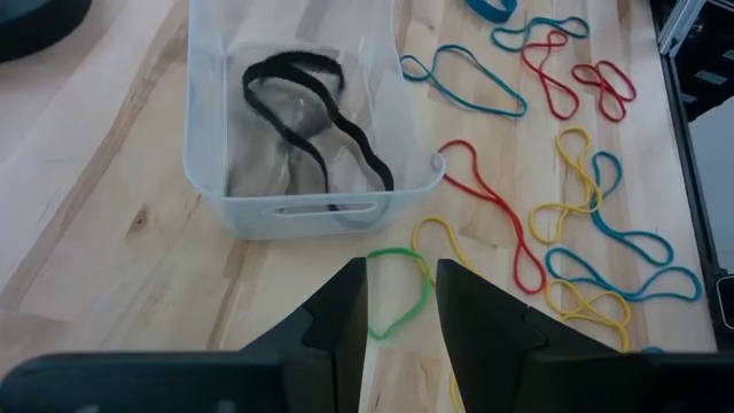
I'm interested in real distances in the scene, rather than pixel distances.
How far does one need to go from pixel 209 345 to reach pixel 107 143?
6.15 inches

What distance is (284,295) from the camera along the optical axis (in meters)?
0.24

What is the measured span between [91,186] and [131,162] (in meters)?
0.03

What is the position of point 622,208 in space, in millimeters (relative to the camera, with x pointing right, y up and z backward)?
(228, 2, -333)

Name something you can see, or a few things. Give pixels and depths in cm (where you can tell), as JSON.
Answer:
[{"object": "bin", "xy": [212, 115], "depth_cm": 27.8}, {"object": "black rubber band", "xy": [310, 103]}]

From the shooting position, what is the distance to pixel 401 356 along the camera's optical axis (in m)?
0.24

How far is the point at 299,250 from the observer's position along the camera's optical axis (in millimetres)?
253

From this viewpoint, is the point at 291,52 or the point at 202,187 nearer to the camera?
the point at 202,187

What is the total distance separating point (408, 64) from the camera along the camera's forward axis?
347mm

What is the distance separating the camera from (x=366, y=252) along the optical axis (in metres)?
0.26

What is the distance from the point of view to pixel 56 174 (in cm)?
23.8

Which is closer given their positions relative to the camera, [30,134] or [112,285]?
[112,285]

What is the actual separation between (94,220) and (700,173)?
1.743ft

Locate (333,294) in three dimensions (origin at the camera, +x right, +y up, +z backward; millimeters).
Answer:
(-8, -18, -80)

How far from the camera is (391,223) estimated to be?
277mm

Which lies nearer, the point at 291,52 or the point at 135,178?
the point at 135,178

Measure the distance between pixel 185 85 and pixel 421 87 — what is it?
0.648 feet

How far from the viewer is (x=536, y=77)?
0.38 metres
